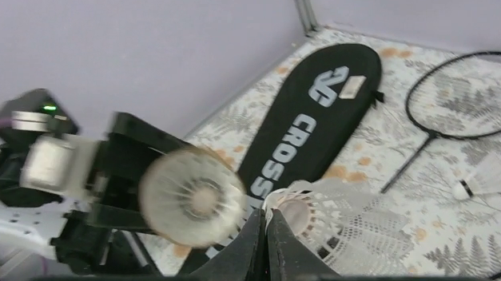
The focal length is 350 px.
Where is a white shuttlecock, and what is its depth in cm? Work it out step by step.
Pixel: (192, 190)
Endpoints: (158, 233), (227, 164)
Apparent size = sqrt((227 - 158)^2 + (233 - 164)^2) = 98 px
Physical size ≈ 6.5 cm
Depth = focal length * physical size / apparent size = 350 * 6.5 / 98 = 23.2 cm
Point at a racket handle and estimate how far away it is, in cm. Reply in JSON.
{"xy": [431, 137], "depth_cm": 57.3}
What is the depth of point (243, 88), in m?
0.914
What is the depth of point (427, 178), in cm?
53.3
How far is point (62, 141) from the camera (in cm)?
28.8
